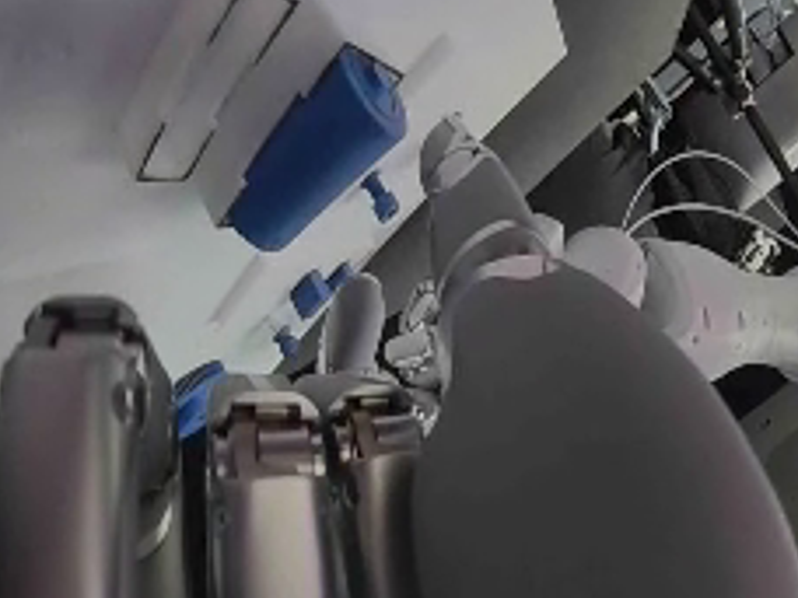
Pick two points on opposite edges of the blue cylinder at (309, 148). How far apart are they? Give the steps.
True size ≈ 2.5 cm
Edges: (280, 123), (349, 183)
Size in the image = √((349 − 280)² + (183 − 123)²) = 91 px
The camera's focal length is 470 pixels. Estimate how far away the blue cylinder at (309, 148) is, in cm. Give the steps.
Distance = focal length × true size / size in the image = 470 × 2.5 / 91 = 12.9 cm
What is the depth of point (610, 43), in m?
0.385
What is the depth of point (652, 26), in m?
0.432
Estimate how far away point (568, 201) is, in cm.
138.8
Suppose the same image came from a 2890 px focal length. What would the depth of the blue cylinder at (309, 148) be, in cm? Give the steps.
Distance = focal length × true size / size in the image = 2890 × 2.5 / 91 = 79.4 cm
